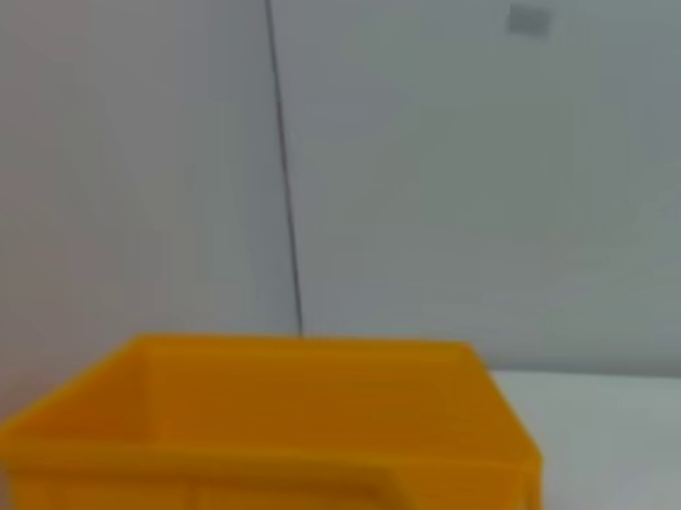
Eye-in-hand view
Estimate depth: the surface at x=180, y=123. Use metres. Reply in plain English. The depth is 0.726 m.
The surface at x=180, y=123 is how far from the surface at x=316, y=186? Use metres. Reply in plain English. Estimated: 0.160 m.
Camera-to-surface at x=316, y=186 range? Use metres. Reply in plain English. Its depth is about 0.859 m.
